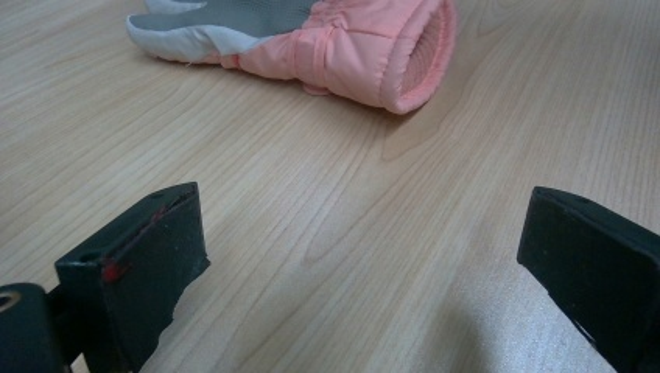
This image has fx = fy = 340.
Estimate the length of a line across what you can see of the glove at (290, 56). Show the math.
True size ≈ 17.4 cm
Edge pixels: (157, 56), (449, 56)
Apparent size = 449 - 157 = 292 px
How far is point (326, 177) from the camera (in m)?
0.150
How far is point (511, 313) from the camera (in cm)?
11.1
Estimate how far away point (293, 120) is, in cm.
17.6
